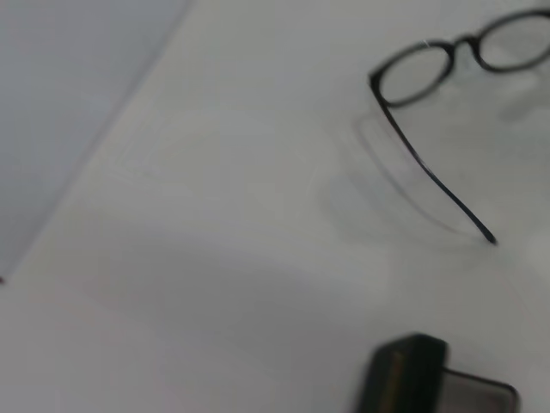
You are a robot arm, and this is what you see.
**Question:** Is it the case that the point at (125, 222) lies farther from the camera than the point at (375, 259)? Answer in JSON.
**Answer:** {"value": true}

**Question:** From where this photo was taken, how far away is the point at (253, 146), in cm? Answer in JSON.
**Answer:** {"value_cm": 42.1}

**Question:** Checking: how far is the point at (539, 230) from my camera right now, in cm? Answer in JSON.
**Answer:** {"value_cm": 32.8}

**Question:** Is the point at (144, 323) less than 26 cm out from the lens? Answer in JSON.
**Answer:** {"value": false}

